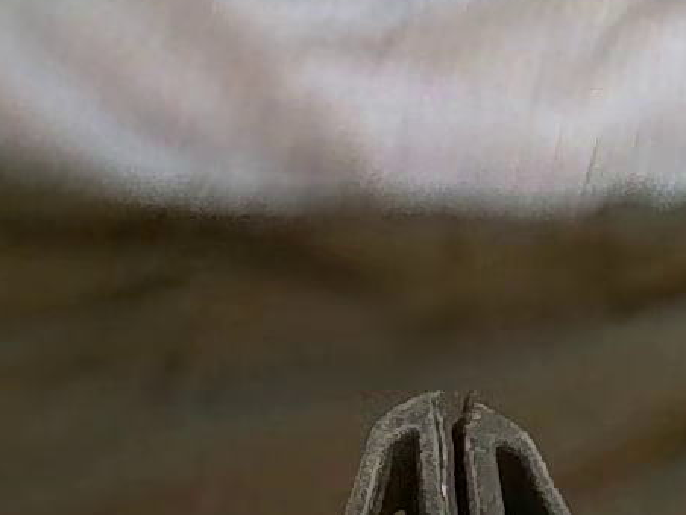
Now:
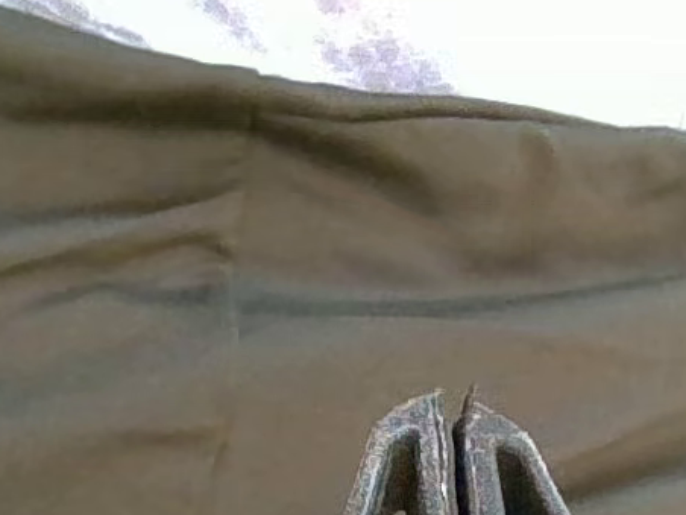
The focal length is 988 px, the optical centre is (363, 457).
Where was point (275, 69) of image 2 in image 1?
[216, 193]
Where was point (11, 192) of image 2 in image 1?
[4, 308]
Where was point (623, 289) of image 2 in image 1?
[535, 348]
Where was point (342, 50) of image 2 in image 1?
[277, 165]
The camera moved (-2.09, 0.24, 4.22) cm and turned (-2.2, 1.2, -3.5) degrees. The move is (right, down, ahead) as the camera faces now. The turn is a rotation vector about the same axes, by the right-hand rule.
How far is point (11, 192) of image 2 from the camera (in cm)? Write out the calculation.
In image 1: (4, 308)
Lens distortion: small
With the camera's turn undone = (4, 308) rotated by (2.2, -1.2, 3.5) degrees = (-11, 245)
Disparity in y = 245 - 192 = 53 px
Pixels from centre = 245 - 457 = -212 px
Depth = (focal length * move down - pixels from centre * move ahead) / disparity = (988 * 0.24 - (-212) * 4.22) / 53 = (237.12 - (-894.64)) / 53 = 1131.76 / 53 = 21.4 cm
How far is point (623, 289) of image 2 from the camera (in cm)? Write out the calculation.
In image 1: (535, 348)
Lens distortion: small
With the camera's turn undone = (535, 348) rotated by (2.2, -1.2, 3.5) degrees = (522, 320)
Disparity in x = 522 - 623 = -101 px
Pixels from centre = 522 - 363 = 159 px
Depth = (focal length * move right - pixels from centre * move ahead) / disparity = (988 * (-2.09) - 159 * 4.22) / (-101) = (-2064.92 - 670.98) / (-101) = -2735.9 / (-101) = 27.1 cm
